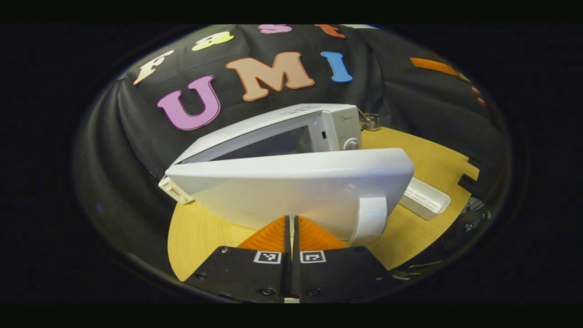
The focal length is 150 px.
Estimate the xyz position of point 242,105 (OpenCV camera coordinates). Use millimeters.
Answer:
(-214, -307, 562)

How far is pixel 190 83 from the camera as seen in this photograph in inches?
16.06

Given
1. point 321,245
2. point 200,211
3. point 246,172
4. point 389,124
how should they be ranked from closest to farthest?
point 321,245, point 246,172, point 200,211, point 389,124

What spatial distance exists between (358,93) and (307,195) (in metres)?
0.795

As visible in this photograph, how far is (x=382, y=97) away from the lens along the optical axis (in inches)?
26.53

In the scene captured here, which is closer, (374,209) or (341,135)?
(374,209)

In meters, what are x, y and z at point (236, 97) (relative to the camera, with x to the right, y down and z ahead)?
(-0.238, -0.337, 0.532)

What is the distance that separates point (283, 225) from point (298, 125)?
0.692 feet

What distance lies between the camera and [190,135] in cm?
54.0

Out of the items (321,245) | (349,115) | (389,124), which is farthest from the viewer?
(389,124)

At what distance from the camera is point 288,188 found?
0.377 ft

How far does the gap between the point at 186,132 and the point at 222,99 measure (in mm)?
237

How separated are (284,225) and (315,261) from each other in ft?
0.193

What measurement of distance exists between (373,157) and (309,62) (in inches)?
27.36

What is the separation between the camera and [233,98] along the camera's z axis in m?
0.529

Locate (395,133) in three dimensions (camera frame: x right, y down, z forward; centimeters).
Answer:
(47.3, -17.2, 52.5)

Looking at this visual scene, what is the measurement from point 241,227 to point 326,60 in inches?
33.71

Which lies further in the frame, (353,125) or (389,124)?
(389,124)

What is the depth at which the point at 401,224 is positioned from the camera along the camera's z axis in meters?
0.195

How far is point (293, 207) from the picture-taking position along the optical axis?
13.6 cm

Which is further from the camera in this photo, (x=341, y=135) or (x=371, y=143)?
(x=371, y=143)

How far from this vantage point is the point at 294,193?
11.7cm

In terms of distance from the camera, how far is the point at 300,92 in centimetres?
61.0
